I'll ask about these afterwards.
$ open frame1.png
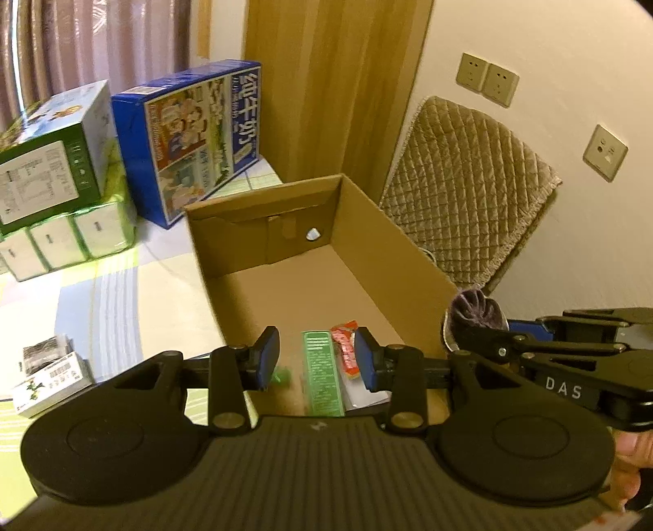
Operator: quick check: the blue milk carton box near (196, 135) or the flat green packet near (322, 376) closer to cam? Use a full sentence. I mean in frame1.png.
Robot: In the comparison between the blue milk carton box near (196, 135) and the flat green packet near (322, 376), the closer to the camera is the flat green packet.
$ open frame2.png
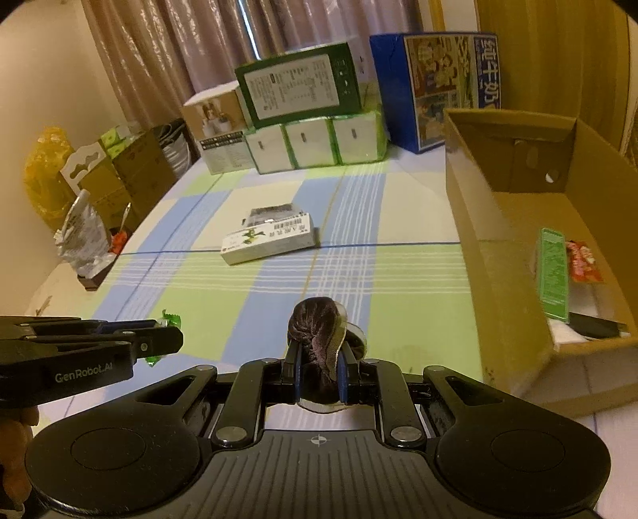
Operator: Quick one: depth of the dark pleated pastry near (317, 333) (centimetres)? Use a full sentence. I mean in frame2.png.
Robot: The dark pleated pastry near (317, 333) appears at a camera distance of 13.8cm.
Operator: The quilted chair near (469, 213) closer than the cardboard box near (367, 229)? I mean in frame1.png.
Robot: nope
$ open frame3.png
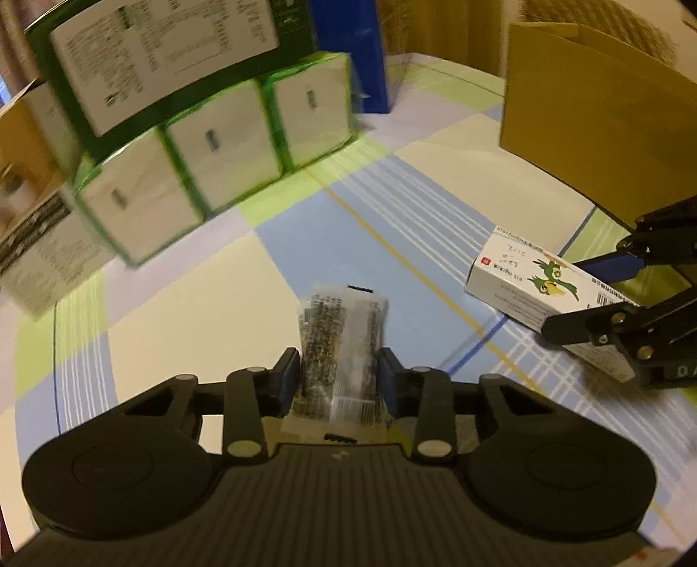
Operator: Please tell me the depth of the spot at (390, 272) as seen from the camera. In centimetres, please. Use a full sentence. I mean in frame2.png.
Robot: Looking through the camera, the spot at (390, 272) is about 33.0cm away.
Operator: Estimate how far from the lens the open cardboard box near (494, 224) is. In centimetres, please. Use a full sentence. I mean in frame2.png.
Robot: In camera coordinates, the open cardboard box near (494, 224) has a depth of 18.1cm.
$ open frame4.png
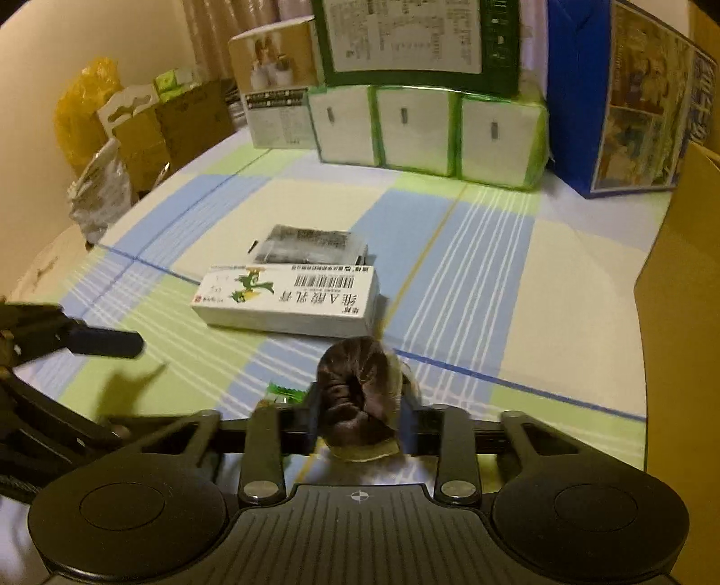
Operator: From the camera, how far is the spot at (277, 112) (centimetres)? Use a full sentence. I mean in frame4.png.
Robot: The distance from the camera to the spot at (277, 112) comes out to 39.0cm.
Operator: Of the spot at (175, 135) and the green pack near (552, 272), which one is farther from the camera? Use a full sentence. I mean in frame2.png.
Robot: As for the green pack near (552, 272) and the spot at (175, 135), the farther away is the spot at (175, 135).
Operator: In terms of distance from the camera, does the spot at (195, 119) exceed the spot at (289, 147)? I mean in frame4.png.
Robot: yep
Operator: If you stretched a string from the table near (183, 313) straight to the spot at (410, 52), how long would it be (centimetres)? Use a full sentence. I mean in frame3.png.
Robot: The distance of the table near (183, 313) from the spot at (410, 52) is about 65.1cm.
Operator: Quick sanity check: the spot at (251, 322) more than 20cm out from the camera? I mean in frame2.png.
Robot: yep
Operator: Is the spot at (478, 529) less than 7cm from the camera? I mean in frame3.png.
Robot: yep
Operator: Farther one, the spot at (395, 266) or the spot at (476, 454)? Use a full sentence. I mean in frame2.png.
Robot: Between the spot at (395, 266) and the spot at (476, 454), the object deeper in the scene is the spot at (395, 266).
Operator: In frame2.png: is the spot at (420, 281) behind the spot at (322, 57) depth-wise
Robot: nope
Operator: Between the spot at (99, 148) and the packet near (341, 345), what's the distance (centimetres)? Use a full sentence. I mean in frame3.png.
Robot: The spot at (99, 148) and the packet near (341, 345) are 21.3cm apart.
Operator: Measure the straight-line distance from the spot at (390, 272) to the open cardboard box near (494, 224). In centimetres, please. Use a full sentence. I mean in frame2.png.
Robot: The distance of the spot at (390, 272) from the open cardboard box near (494, 224) is about 15.8cm.
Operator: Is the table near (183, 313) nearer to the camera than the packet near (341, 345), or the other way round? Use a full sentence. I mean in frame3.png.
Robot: Checking the packet near (341, 345) against the table near (183, 313), the one with less depth is the packet.
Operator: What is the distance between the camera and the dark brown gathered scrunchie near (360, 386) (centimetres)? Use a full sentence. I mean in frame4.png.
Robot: The camera sees the dark brown gathered scrunchie near (360, 386) at a depth of 13.6cm.
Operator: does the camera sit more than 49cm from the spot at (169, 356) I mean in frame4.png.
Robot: nope
